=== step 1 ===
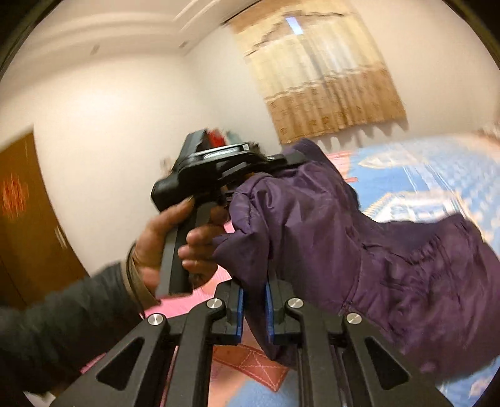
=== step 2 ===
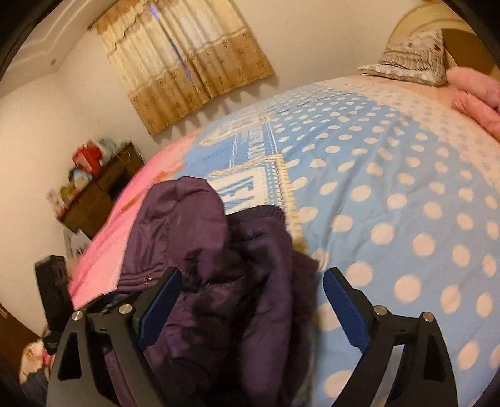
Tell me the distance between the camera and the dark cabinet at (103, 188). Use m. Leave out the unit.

1.42

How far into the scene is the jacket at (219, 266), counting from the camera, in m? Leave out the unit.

0.15

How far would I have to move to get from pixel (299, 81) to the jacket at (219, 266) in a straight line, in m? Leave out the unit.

2.02

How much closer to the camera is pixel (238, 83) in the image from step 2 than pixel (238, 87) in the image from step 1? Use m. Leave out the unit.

0.52

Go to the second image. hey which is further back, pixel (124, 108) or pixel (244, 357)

pixel (124, 108)

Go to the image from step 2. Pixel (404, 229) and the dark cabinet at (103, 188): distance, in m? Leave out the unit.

2.04

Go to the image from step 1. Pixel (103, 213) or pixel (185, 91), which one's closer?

pixel (103, 213)

